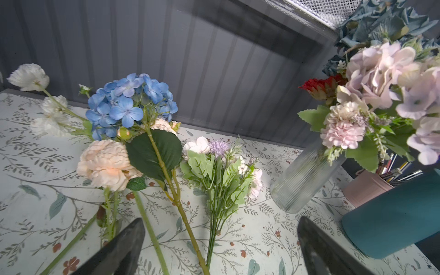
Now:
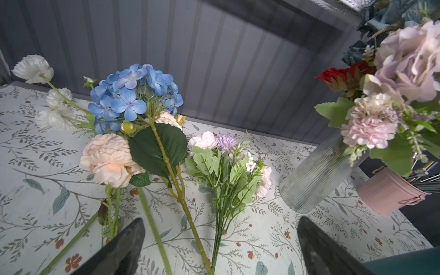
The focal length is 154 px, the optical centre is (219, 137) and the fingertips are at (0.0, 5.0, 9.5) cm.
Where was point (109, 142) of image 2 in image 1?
[107, 148]
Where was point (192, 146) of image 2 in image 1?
[186, 151]
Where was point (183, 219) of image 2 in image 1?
[178, 221]
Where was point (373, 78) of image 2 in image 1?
[344, 89]
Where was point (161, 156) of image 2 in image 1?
[157, 160]
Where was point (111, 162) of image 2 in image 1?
[109, 166]
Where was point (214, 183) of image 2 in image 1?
[208, 186]
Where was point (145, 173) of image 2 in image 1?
[141, 177]
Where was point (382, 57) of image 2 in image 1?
[350, 71]
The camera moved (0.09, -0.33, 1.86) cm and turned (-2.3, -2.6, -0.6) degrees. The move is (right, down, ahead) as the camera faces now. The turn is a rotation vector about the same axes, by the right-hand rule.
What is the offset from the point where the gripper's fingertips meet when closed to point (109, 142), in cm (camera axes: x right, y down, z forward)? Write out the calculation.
Match in image 1: (107, 148)
Lens distortion: small
Corrected for the turn = (107, 148) rotated by (2.3, 2.6, 0.6) degrees = (117, 140)
Shift in x = 117 - 109 = 8 px, too small to triangulate
Depth: about 23.6 cm
Right of the camera = (x - centre x) * depth / focal length = (109 - 219) * 23.6 / 154 = -16.9 cm
Down from the camera = (y - centre y) * depth / focal length = (142 - 137) * 23.6 / 154 = 0.8 cm
From the fingertips = (right, down, depth) - fingertips = (-16.9, 0.8, 23.6) - (0.0, 5.0, 9.5) = (-16.9, -4.2, 14.1) cm
Between the fingers? no
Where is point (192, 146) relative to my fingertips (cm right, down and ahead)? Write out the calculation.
Match in image 1: (186, 151)
Lens distortion: small
Corrected for the turn = (186, 151) rotated by (2.3, 2.6, 0.6) degrees = (193, 144)
Shift in y = 144 - 146 = -2 px, too small to triangulate
Depth: about 29.3 cm
Right of the camera: about -5.3 cm
Down from the camera: about 1.7 cm
From the fingertips = (right, down, depth) - fingertips = (-5.3, 1.7, 29.3) - (0.0, 5.0, 9.5) = (-5.3, -3.3, 19.8) cm
Between the fingers? no
